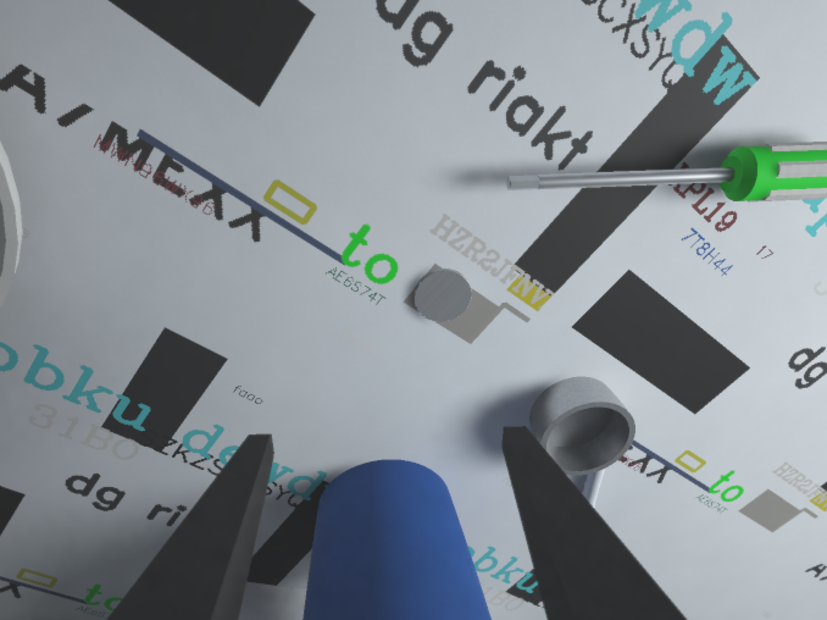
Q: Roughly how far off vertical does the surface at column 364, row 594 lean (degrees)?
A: 3 deg
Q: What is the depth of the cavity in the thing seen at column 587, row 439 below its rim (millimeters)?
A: 14 millimeters
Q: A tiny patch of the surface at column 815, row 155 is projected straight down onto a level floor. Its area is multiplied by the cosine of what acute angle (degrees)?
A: 53 deg
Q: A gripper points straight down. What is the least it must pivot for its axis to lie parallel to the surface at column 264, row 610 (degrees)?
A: 0 deg
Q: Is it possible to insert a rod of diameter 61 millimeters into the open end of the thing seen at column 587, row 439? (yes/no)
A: no
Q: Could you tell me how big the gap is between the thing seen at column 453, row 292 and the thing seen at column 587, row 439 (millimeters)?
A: 58 millimeters
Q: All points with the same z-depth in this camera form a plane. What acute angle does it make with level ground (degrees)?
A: 30 deg
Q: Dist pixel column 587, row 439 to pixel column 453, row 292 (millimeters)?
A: 103 millimeters
